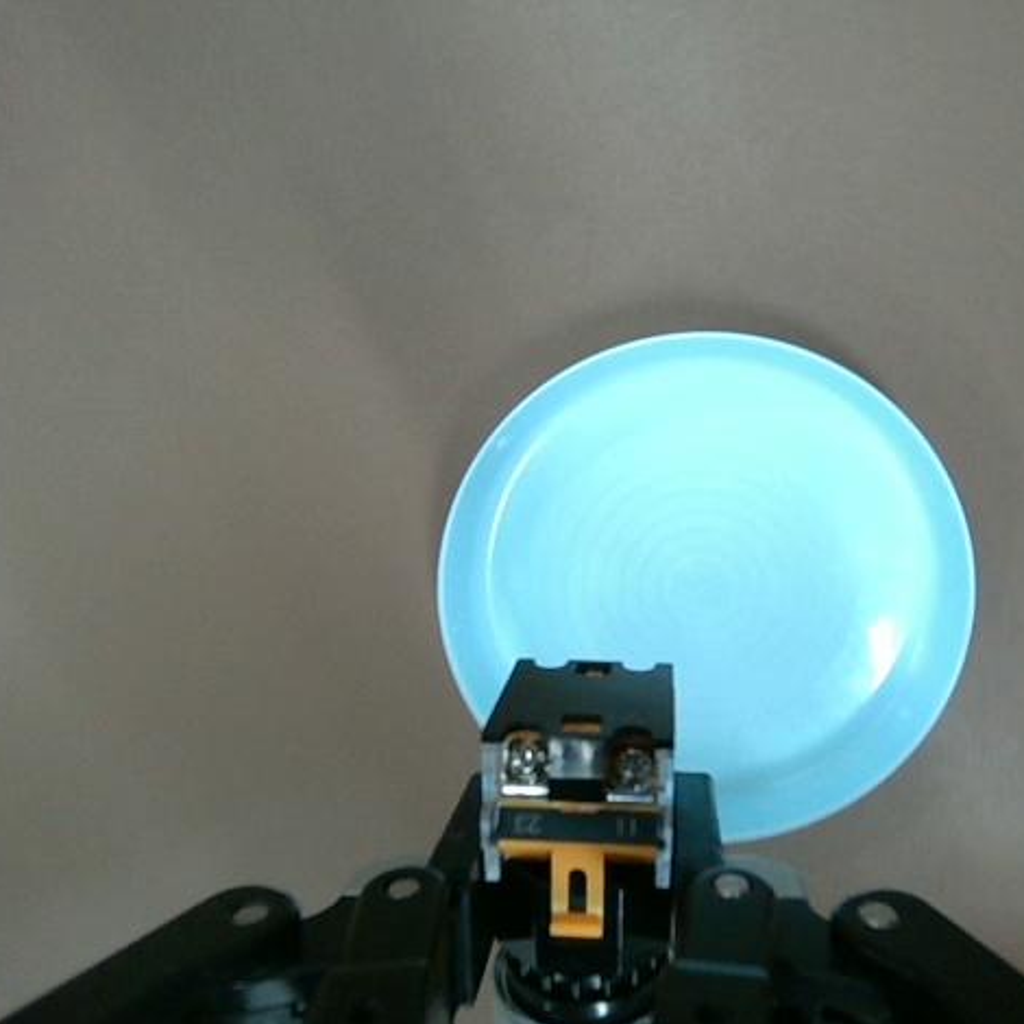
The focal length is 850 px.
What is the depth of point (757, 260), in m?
0.28
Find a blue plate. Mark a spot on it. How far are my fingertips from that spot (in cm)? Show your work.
Where the fingertips would meet: pixel (587, 851), depth: about 16.4 cm
Blue plate: pixel (704, 502), depth: about 30.1 cm
Forward = object depth - fingertip depth = 30.1 - 16.4 = 13.7 cm
Right of the fingertips: about 3.3 cm
Down from the fingertips: about -7.3 cm
Straight-line distance = sqrt(forward^2 + right^2 + down^2) = sqrt(13.7^2 + 3.3^2 + (-7.3)^2) = 15.9 cm
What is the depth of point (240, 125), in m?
0.28
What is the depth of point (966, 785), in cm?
32.9
